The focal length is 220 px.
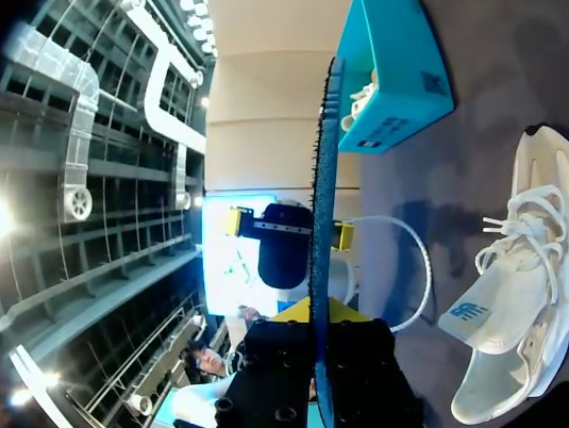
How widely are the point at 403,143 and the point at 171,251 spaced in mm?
7511

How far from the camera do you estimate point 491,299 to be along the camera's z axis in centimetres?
8.4

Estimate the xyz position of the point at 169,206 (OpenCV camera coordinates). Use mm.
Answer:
(-3462, -240, 6090)

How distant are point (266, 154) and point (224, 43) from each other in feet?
4.138

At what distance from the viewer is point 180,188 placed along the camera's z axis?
5900mm

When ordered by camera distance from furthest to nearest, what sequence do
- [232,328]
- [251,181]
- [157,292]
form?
[157,292], [232,328], [251,181]

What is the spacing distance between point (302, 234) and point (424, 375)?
0.410m

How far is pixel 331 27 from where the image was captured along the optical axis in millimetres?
1532

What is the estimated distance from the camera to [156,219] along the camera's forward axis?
603.7 cm

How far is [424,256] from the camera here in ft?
1.218

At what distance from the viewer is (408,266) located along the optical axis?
44.5 cm

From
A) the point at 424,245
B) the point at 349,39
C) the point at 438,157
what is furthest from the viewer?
the point at 349,39

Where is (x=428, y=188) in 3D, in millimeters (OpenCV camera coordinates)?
(274, -50, 366)

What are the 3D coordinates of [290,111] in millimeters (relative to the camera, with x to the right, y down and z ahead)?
(33, -933, 1895)

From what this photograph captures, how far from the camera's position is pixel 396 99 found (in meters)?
0.270

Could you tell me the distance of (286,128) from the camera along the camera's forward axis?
1919 mm

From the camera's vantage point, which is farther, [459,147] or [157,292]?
[157,292]

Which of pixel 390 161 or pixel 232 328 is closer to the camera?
pixel 390 161

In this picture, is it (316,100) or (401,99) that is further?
(316,100)

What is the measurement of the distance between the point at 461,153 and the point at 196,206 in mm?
7206

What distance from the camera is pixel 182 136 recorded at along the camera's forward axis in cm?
522.8

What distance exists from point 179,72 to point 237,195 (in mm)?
5256

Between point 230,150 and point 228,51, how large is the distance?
1.082 m
